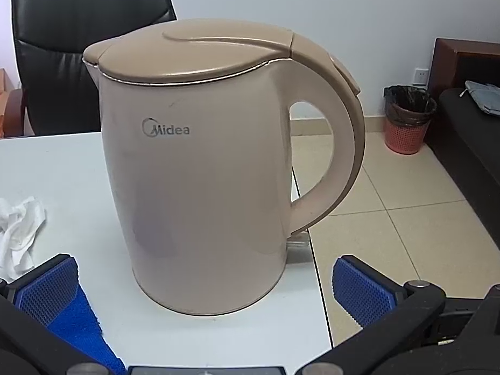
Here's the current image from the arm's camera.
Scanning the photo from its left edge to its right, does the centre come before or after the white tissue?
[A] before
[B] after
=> [B]
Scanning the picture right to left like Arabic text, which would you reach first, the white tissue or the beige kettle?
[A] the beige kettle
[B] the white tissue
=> [A]
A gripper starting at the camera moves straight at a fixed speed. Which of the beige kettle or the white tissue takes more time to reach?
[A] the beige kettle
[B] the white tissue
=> [B]
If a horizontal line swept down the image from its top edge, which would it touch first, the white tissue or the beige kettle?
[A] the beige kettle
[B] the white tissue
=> [A]
